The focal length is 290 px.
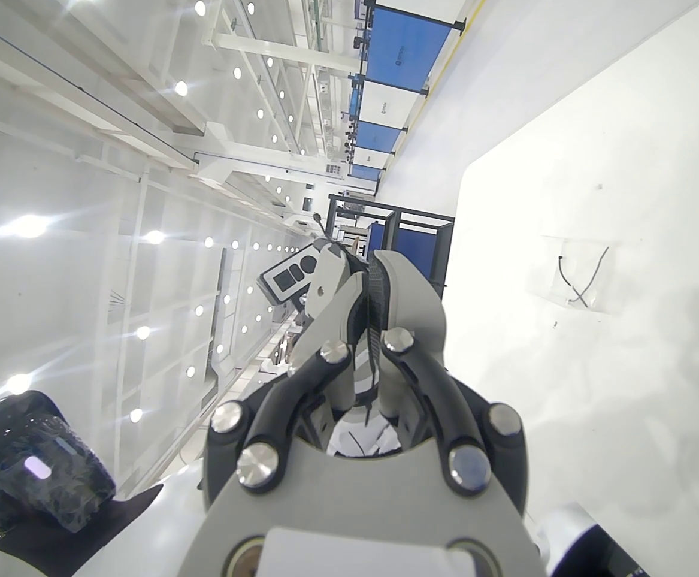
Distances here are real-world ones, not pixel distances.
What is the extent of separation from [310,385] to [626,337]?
401mm

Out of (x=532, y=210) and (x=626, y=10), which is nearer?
(x=532, y=210)

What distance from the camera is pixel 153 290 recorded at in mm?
4370

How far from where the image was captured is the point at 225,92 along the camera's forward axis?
4.703 m

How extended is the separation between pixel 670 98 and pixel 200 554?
1.698 ft

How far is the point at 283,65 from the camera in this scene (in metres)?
5.530

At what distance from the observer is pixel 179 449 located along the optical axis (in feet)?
16.911

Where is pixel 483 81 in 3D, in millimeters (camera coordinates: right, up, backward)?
(1232, 1871, -2376)

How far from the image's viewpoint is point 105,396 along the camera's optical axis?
3.826 m

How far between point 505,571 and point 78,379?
4.811 metres

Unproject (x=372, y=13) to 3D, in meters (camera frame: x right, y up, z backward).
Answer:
(0.298, 3.345, -3.170)

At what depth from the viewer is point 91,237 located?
10.886 ft

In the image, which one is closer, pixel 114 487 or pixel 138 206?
pixel 114 487

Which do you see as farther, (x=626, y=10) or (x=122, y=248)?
(x=122, y=248)

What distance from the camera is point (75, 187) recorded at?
3022 millimetres

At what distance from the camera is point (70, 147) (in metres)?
2.888

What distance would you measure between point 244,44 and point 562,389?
556.5 cm
